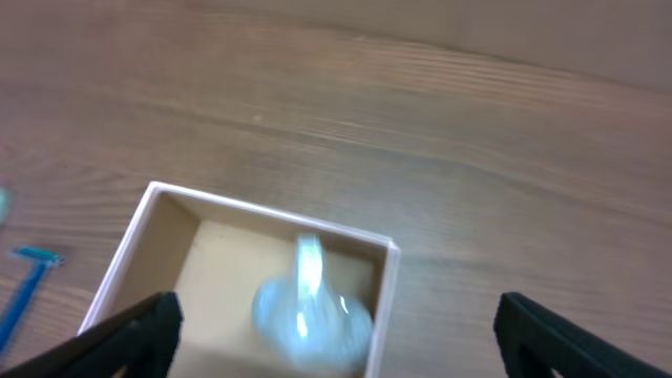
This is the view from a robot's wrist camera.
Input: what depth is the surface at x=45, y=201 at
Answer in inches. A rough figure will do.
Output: 14 in
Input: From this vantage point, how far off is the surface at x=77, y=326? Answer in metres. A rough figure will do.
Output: 0.31 m
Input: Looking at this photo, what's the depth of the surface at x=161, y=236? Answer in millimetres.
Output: 274 mm
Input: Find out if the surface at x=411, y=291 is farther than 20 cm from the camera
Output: Yes
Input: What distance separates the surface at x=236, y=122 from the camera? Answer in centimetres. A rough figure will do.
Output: 39 cm
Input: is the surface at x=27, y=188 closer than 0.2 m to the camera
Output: No
